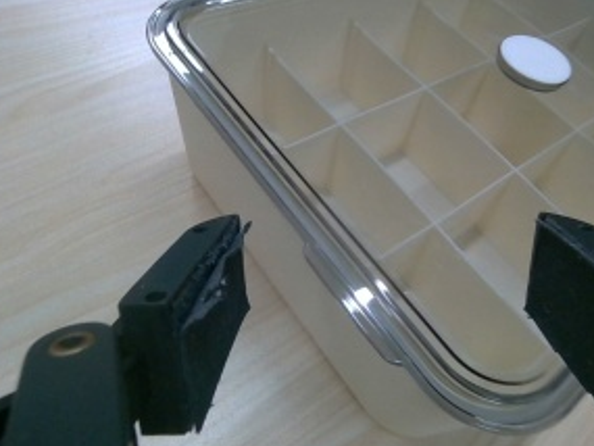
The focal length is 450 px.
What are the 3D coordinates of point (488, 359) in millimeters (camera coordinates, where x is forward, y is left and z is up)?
(183, -81, -57)

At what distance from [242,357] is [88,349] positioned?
13.1cm

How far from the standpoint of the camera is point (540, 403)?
113mm

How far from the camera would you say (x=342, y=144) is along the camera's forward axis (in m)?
0.210

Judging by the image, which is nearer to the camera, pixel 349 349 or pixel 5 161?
pixel 349 349

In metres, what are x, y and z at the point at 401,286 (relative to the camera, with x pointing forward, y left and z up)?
(0.127, -0.030, -0.018)

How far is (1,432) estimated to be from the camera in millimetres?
66

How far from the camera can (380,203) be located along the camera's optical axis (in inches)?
8.08

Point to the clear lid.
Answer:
(486, 174)

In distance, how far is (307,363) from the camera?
0.195 meters

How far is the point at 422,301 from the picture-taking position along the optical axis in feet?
0.686

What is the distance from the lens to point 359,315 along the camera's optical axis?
0.125 meters

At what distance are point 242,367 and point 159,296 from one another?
12.7 cm

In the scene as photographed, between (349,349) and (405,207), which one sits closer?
(349,349)

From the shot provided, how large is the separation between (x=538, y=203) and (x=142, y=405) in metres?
0.190

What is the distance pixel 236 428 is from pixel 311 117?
0.462ft

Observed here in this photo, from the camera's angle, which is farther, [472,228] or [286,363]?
[472,228]

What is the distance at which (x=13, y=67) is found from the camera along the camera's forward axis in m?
0.270
